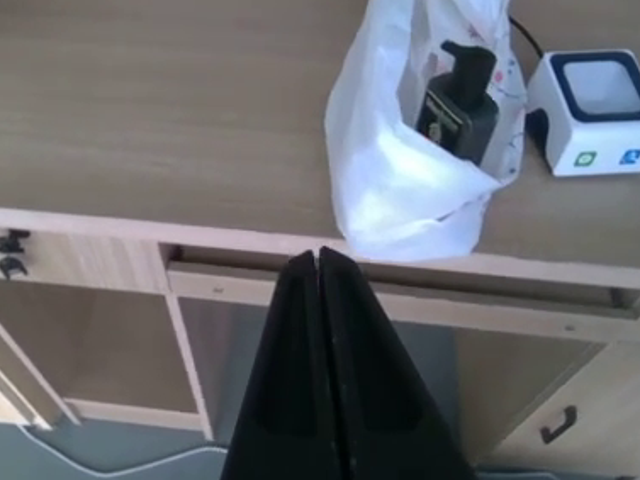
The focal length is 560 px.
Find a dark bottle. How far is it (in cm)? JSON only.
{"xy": [459, 111], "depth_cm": 45.0}
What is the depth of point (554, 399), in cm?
75.3
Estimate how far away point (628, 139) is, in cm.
51.0
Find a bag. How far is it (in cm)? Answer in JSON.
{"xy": [409, 192], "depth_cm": 41.8}
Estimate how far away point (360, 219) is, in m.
0.43
